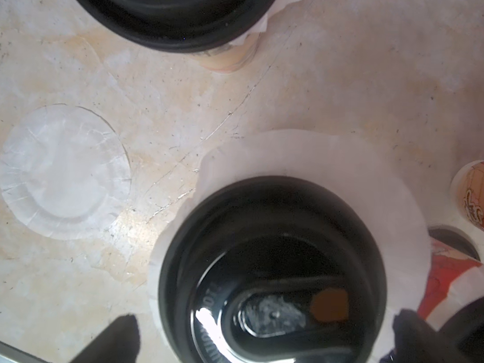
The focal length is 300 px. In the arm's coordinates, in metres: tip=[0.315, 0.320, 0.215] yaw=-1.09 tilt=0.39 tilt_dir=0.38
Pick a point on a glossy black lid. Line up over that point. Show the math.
Glossy black lid: pixel (272, 290)
Spot straight below the gripper: (263, 319)
Error right in the image ≈ 0.003 m
Error up in the image ≈ 0.011 m
Image right, in the arm's axes = (cos(yaw), sin(yaw)) = (cos(-1.09), sin(-1.09)) = (0.462, -0.887)
Image up, in the arm's axes = (-sin(yaw), cos(yaw)) = (0.887, 0.462)
Move = error right * image right + error up * image up = 0.003 * (0.462, -0.887) + 0.011 * (0.887, 0.462) = (0.011, 0.002) m
Goal = tip + move = (0.315, 0.320) + (0.011, 0.002) = (0.326, 0.322) m
Length of the move = sqrt(0.011^2 + 0.002^2) = 0.011 m
Lined up before the move (within 0.02 m)? 0.011 < 0.02, so yes
